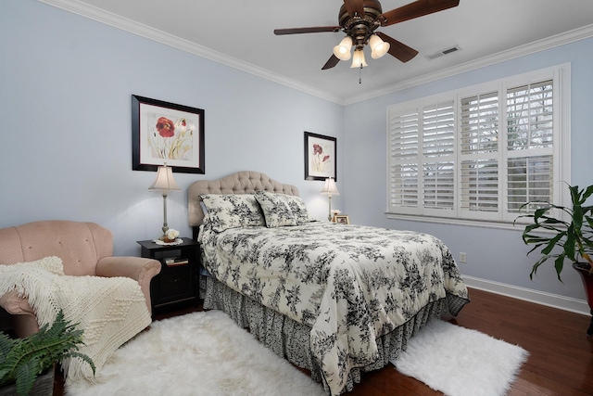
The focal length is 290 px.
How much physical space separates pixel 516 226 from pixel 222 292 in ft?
10.9

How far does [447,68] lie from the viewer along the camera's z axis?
3.83m

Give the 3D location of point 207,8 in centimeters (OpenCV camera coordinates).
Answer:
(-81, -171, 261)

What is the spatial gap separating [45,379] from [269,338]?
51.7 inches

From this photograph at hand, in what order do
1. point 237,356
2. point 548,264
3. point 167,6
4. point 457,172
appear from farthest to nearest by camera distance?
point 457,172, point 548,264, point 167,6, point 237,356

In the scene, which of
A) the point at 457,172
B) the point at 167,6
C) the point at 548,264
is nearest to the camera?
the point at 167,6

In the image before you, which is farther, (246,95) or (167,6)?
(246,95)

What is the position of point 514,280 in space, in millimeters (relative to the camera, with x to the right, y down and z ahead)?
(2519, 952, 3330)

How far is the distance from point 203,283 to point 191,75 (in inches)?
91.3

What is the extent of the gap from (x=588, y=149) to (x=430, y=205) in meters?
1.67

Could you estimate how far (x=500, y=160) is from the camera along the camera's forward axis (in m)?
3.40

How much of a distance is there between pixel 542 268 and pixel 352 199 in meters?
2.66

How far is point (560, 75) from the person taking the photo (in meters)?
3.05

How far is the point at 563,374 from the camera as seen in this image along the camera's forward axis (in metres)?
1.88

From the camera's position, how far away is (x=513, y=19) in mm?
2752

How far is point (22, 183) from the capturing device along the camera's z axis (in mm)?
2336

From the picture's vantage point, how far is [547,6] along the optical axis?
100 inches

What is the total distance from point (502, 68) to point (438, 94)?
0.74 meters

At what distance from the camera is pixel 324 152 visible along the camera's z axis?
4.84 metres

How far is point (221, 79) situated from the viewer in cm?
356

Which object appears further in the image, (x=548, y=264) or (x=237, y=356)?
(x=548, y=264)

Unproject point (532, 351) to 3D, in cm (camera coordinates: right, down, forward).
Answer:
(175, 114, 214)
